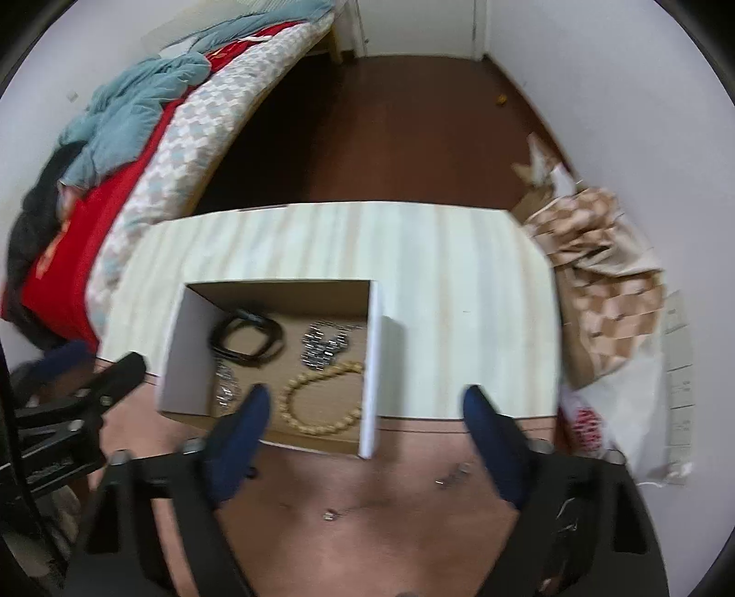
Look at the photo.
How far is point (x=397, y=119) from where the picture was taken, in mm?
Approximately 1040 mm.
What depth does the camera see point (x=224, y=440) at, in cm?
It's roughly 7.5 cm from the lens.
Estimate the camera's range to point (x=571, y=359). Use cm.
Estimated at 44.9 cm.
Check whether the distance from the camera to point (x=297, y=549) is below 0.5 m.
yes
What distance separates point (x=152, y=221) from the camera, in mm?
Roughly 382 mm from the viewpoint.
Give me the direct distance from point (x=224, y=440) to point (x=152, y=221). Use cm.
My estimate is 49.9 cm.
